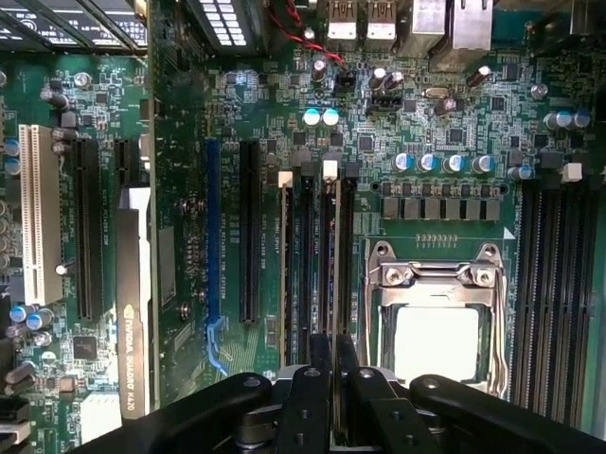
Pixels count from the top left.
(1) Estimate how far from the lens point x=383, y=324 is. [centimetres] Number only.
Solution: 19.0
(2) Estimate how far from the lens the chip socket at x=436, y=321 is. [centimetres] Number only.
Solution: 18.8
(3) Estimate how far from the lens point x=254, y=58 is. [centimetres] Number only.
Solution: 18.4
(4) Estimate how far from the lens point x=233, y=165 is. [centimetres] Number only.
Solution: 18.7
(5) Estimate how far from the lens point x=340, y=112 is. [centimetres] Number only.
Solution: 18.6
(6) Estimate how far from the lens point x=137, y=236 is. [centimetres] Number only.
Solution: 12.1
